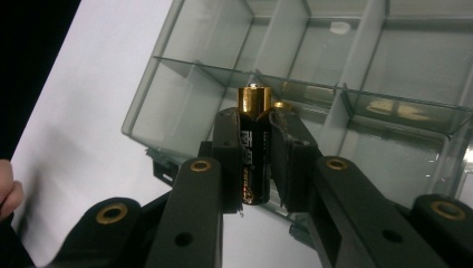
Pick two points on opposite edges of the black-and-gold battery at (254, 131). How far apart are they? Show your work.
Actual size ≈ 4.7 cm
Endpoints: (254, 84), (254, 203)
Size in pixels = 203 − 84 = 119 px
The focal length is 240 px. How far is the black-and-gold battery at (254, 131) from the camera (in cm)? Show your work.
Depth = focal length × actual size / size in pixels = 240 × 4.7 / 119 = 9.5 cm
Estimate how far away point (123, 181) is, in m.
0.237
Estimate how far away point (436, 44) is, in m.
0.129
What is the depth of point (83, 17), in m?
0.379
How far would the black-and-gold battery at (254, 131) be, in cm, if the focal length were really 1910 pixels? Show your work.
Depth = focal length × actual size / size in pixels = 1910 × 4.7 / 119 = 75.4 cm
